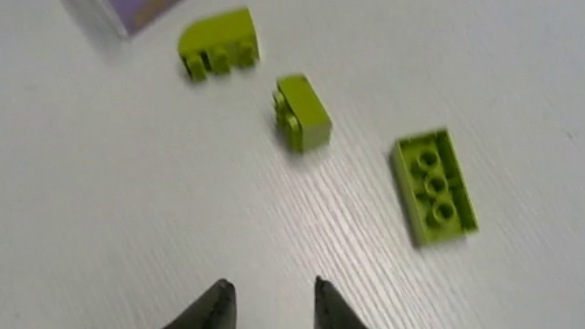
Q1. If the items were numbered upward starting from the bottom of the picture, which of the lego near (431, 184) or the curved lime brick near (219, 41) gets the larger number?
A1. the curved lime brick

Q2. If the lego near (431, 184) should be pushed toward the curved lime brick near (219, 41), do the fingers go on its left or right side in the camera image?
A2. right

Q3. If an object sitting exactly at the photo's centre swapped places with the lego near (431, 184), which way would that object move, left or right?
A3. right

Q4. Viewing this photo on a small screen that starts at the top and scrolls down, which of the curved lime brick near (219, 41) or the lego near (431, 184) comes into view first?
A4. the curved lime brick

